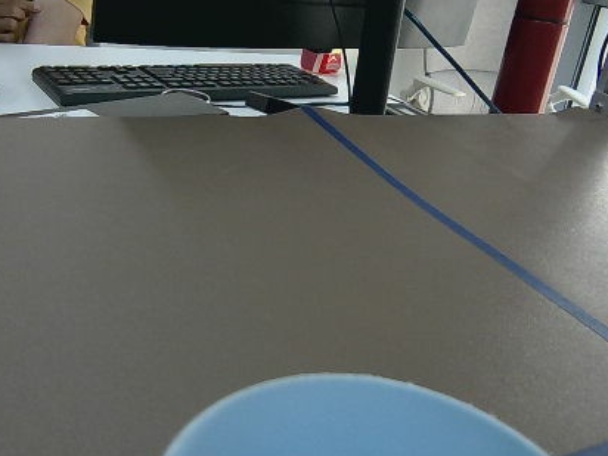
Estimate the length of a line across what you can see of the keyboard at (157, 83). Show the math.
Actual size ≈ 43.1 cm
Endpoints: (39, 86), (321, 79)
Size in pixels = √((321 - 39)² + (86 - 79)²) = 282 px
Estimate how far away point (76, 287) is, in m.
0.319
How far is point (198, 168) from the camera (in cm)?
47.9
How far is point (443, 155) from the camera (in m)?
0.582
